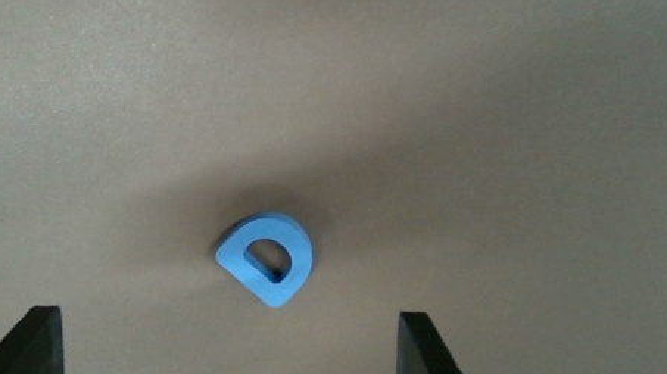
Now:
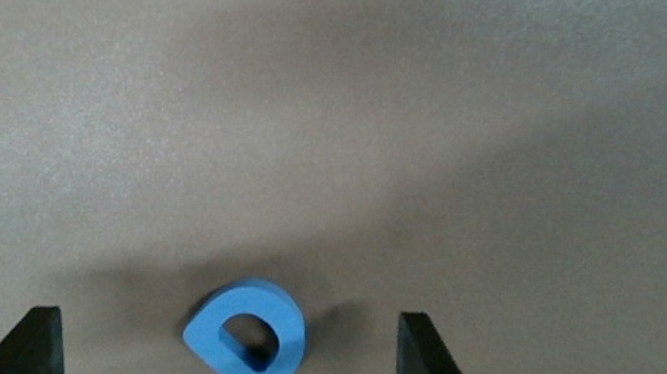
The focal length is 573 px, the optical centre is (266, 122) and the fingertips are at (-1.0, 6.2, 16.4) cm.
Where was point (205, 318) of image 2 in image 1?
[233, 243]
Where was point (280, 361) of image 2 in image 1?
[293, 274]
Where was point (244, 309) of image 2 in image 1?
[264, 235]
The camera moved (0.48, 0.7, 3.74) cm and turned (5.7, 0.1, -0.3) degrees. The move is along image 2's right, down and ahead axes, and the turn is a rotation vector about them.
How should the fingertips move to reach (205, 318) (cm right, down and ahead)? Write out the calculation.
Same point in image 1: (233, 243)
Lens distortion: small
Without the rotation = (233, 243) rotated by (-5.7, -0.1, 0.3) degrees = (230, 304)
Disparity in x = 230 − 205 = 25 px
Pixels from centre = 230 − 266 = -36 px
Depth = (focal length × move right − pixels from centre × move ahead) / disparity = (573 × 0.48 − (-36) × 3.74) / 25 = (275.04 − (-134.64)) / 25 = 409.68 / 25 = 16.4 cm
Right of the camera = (x − centre x) × depth / focal length = (205 − 266) × 16.4 / 573 = -1.7 cm
Down from the camera = (y − centre y) × depth / focal length = (318 − 122) × 16.4 / 573 = 5.6 cm
Offset = (right, down, depth) − fingertips = (-1.7, 5.6, 16.4) − (-1.0, 6.2, 16.4) = (-0.7, -0.6, 0.0) cm
Between the fingers? yes
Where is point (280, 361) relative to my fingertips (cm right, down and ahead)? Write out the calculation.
Same point in image 1: (293, 274)
Lens distortion: small
Without the rotation = (293, 274) rotated by (-5.7, -0.1, 0.3) degrees = (292, 337)
Disparity in y = 337 − 361 = -24 px
Pixels from centre = 337 − 122 = 215 px
Depth = (focal length × move down − pixels from centre × move ahead) / disparity = (573 × 0.7 − 215 × 3.74) / (-24) = (401.1 − 804.1) / (-24) = -403 / (-24) = 16.8 cm
Right of the camera = (x − centre x) × depth / focal length = (280 − 266) × 16.8 / 573 = 0.4 cm
Down from the camera = (y − centre y) × depth / focal length = (361 − 122) × 16.8 / 573 = 7.0 cm
Offset = (right, down, depth) − fingertips = (0.4, 7.0, 16.8) − (-1.0, 6.2, 16.4) = (1.4, 0.8, 0.4) cm
Between the fingers? yes
